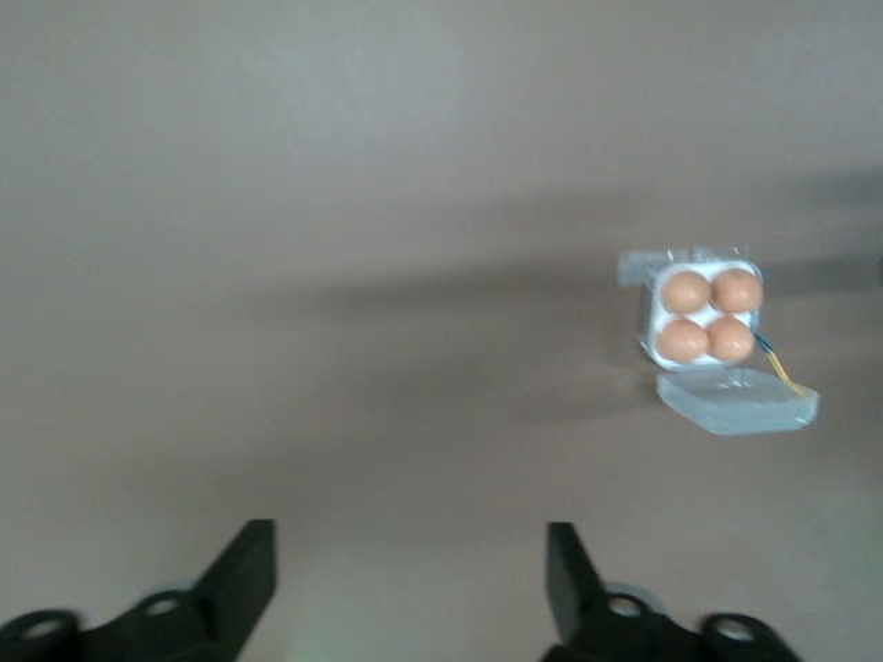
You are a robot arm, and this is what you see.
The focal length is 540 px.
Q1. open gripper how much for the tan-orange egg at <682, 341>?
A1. 4.4 centimeters

